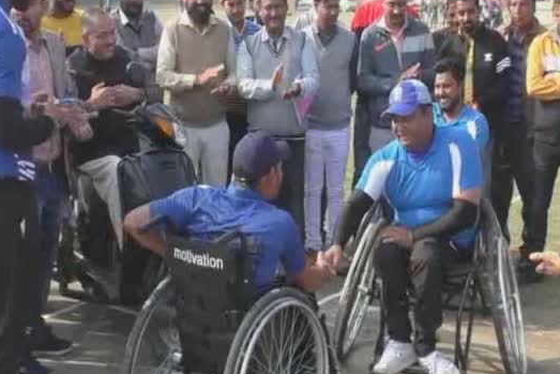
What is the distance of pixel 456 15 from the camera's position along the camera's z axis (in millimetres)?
6074

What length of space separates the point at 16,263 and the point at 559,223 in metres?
5.52

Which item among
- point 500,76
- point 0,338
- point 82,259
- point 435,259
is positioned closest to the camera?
point 0,338

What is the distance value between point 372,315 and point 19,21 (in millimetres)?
2715

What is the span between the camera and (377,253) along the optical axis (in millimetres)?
4074

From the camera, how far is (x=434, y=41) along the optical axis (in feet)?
20.5

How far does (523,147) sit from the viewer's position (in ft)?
20.2

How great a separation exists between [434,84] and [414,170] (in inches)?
43.4

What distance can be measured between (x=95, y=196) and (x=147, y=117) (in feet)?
1.60

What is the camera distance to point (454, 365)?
4028 mm

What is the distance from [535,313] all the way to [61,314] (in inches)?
115

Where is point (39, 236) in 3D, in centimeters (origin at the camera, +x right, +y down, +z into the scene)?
(-94, 19, 342)

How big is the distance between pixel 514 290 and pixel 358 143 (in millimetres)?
2210

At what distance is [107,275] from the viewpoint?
15.1ft

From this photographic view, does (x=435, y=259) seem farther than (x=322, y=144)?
No

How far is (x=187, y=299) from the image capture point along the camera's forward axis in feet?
11.2

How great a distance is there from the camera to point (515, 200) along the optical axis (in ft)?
27.7

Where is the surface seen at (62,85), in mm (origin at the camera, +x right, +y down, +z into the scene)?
(-1119, -524, 4483)

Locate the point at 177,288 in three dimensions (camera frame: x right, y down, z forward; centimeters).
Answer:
(-40, 40, 344)

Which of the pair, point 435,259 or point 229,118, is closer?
point 435,259

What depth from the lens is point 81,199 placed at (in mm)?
4599

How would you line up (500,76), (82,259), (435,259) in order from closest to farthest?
(435,259) < (82,259) < (500,76)

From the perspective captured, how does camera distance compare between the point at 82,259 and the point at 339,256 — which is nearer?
the point at 339,256
